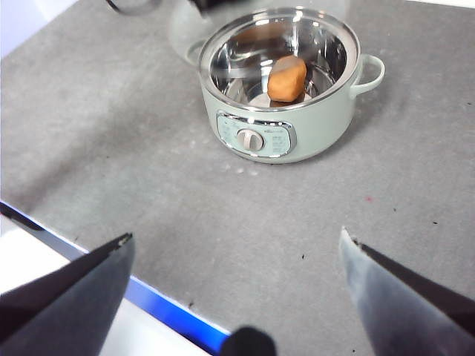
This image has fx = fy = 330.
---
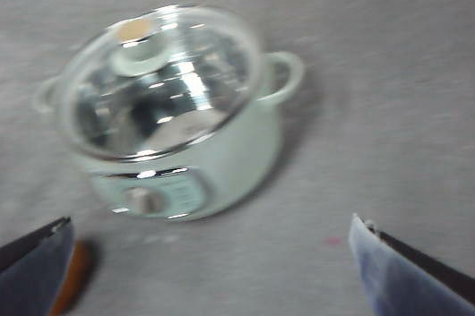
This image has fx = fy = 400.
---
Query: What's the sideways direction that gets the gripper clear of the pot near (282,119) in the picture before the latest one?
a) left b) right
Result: a
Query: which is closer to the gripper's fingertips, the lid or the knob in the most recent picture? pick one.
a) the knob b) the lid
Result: a
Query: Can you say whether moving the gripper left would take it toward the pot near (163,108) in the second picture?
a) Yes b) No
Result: a
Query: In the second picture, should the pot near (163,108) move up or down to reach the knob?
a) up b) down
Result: b
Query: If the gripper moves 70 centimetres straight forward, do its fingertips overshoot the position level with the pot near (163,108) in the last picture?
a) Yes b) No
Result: a
